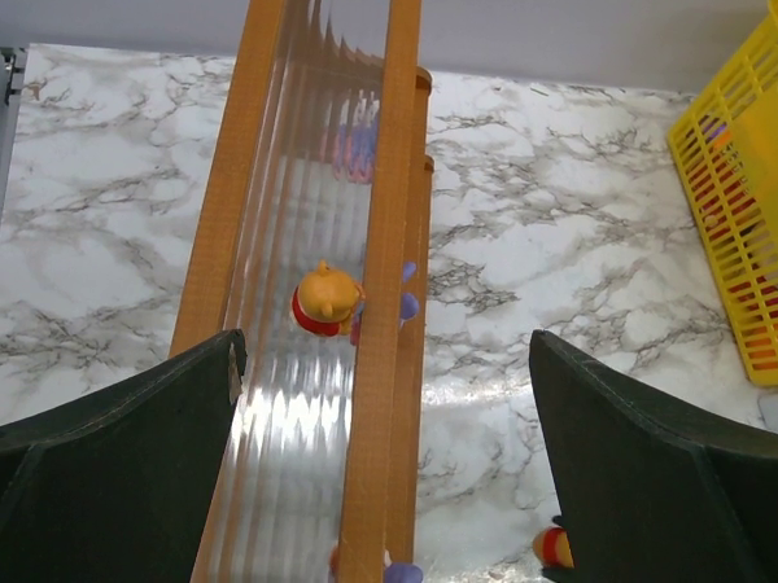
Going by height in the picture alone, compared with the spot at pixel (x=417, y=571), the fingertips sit higher.
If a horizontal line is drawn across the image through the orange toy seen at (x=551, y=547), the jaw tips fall above it.
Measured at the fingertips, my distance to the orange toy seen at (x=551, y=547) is 28.0 centimeters.
